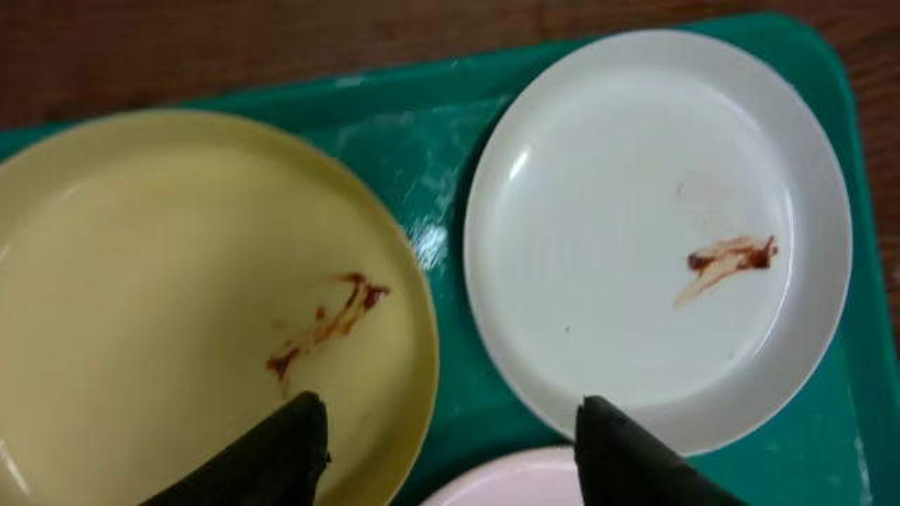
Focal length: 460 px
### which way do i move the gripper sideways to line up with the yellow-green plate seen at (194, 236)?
left

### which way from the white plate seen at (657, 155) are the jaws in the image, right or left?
left

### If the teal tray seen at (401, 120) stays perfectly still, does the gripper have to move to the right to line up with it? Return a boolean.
False

